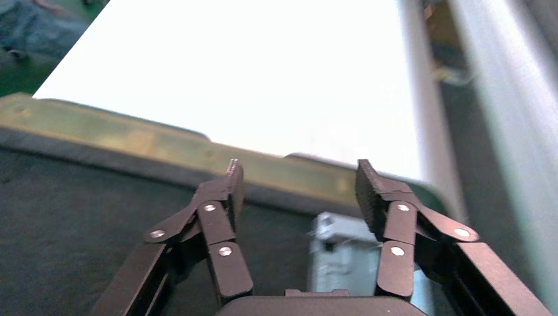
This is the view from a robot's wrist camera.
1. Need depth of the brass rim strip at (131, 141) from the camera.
29.3 centimetres, roughly.
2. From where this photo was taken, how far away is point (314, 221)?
29.3 centimetres from the camera.
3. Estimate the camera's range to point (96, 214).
Maybe 23.6 centimetres.
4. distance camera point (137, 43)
Depth: 41.5 centimetres.
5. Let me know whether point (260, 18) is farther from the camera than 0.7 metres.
no
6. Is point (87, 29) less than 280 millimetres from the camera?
no
